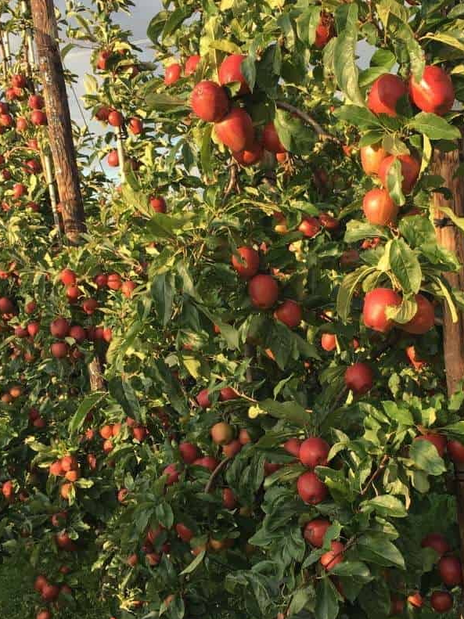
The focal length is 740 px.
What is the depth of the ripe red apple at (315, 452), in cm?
171.2
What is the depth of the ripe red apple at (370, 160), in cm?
150.0
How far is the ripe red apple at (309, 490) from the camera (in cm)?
165.3
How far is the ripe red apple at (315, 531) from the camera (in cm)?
166.9
